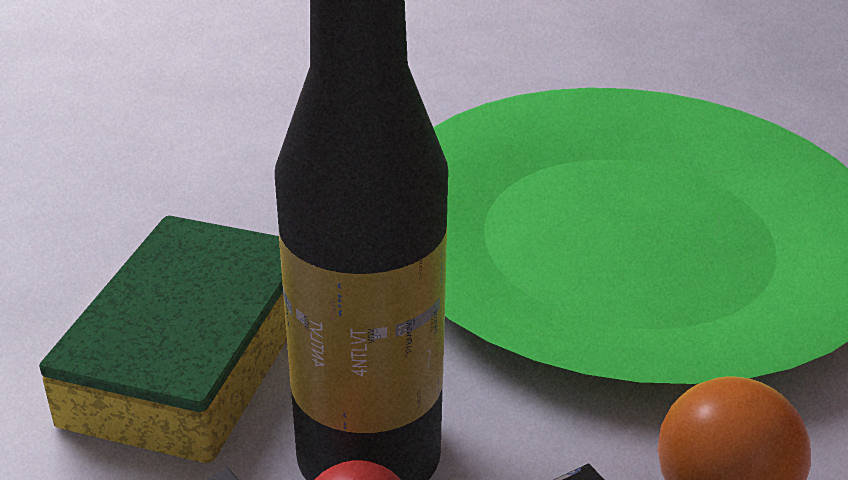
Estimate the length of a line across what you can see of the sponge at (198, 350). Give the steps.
Physical span: about 8.0 cm
Edge pixels: (101, 292), (258, 386)
Apparent span = sqrt((258 - 101)^2 + (386 - 292)^2) = 183 px
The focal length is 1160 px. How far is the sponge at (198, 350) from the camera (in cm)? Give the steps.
Depth = focal length * physical span / apparent span = 1160 * 8.0 / 183 = 50.7 cm
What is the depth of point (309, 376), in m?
0.43
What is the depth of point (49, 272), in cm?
57.6
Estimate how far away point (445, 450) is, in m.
0.48
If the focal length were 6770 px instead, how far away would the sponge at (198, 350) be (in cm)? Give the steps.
Depth = focal length * physical span / apparent span = 6770 * 8.0 / 183 = 296.0 cm
